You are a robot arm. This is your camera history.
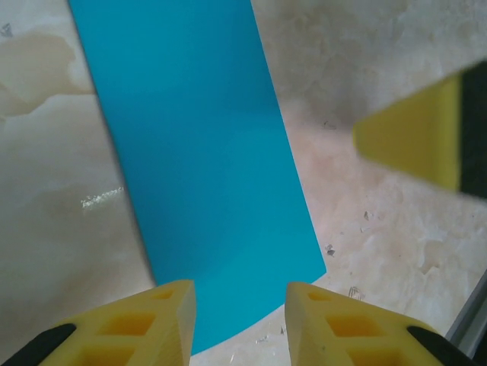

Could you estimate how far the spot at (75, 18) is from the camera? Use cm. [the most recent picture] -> 11.8
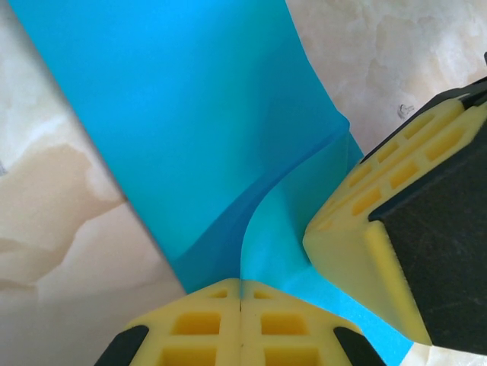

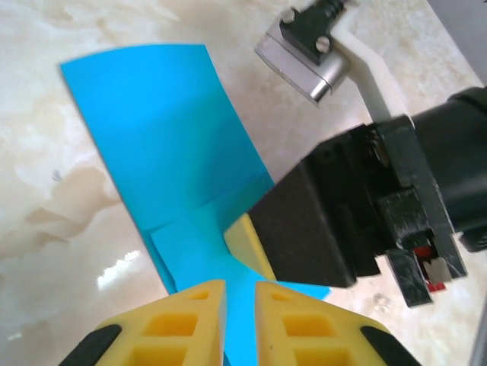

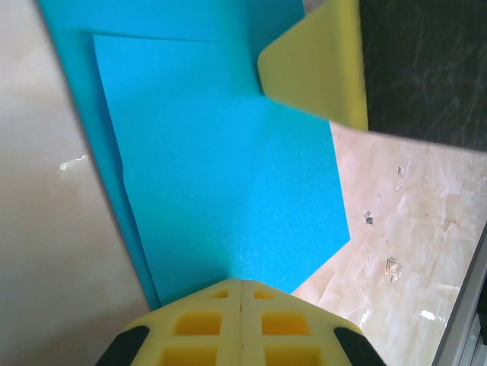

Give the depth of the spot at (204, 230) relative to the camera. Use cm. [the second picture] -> 9.6
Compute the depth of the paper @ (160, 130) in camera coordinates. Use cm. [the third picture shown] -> 17.7
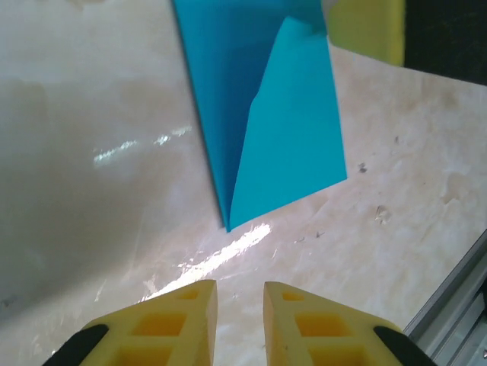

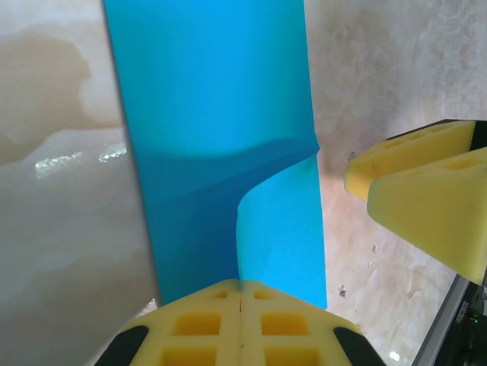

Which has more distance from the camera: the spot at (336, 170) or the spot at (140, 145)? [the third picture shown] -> spot at (140, 145)
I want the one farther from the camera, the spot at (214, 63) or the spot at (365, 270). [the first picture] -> spot at (365, 270)
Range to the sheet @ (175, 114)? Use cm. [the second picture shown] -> 9.8
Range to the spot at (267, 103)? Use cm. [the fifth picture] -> 15.7
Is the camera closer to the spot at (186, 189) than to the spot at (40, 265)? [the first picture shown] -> Nope
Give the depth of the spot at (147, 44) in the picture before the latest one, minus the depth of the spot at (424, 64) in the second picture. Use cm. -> -4.5
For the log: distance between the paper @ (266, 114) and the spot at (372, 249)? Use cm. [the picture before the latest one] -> 12.9
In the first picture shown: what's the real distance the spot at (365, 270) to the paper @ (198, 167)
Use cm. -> 14.4
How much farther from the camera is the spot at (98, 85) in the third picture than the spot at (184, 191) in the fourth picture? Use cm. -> 8.2
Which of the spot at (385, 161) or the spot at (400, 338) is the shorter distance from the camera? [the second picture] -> spot at (385, 161)
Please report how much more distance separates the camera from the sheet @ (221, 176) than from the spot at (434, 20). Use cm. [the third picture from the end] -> 3.6
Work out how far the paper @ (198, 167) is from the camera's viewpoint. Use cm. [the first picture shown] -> 14.4
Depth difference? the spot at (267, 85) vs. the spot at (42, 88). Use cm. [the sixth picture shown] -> 5.2
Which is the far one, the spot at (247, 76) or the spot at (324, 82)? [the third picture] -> spot at (247, 76)
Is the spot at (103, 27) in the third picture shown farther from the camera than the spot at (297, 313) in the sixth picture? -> Yep
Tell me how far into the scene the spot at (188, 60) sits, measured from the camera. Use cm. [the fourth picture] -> 8.5
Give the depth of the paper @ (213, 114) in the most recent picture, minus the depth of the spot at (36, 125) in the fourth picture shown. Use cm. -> 4.6
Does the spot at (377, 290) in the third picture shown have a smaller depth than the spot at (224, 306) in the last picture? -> Nope
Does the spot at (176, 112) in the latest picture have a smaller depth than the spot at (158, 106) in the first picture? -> Yep
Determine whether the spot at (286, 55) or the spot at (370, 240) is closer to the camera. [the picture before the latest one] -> spot at (286, 55)
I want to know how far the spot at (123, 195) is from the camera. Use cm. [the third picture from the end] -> 7.4
